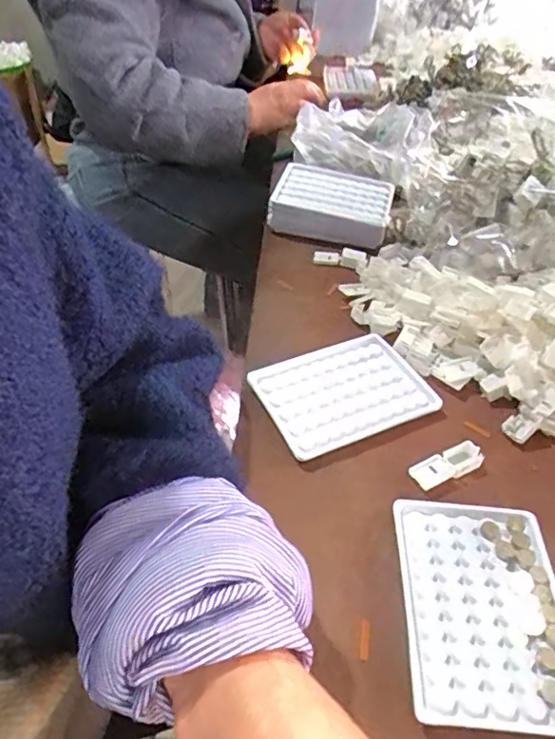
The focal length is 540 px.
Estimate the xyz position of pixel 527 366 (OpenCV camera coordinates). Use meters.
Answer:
(0.196, -0.003, 0.426)

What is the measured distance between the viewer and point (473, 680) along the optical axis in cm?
29.1

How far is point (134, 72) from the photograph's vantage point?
2.510ft

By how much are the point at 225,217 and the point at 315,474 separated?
2.239 ft

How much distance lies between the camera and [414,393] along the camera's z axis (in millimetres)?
446

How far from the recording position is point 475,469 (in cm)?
40.0

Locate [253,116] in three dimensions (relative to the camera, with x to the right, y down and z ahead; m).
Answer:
(-0.040, -0.418, 0.897)

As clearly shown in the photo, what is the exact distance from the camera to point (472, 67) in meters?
0.854

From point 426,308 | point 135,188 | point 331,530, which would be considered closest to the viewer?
point 331,530

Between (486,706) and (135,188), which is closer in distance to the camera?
(486,706)

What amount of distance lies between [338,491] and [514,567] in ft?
0.388

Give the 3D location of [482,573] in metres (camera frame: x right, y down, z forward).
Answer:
(0.126, 0.126, 0.335)

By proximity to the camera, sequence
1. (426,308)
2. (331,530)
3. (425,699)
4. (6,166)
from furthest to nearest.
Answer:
(426,308) → (331,530) → (425,699) → (6,166)

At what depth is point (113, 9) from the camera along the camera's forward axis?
2.450 feet

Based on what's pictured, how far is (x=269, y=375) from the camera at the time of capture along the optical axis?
17.85 inches

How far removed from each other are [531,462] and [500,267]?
0.174 meters

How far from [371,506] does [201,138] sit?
68.7 centimetres

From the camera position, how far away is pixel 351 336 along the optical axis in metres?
0.497

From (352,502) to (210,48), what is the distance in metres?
0.926

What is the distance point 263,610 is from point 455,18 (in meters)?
1.321

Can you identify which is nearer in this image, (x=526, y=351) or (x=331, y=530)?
(x=331, y=530)

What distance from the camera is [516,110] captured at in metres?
0.592

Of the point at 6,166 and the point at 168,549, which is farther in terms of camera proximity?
the point at 168,549
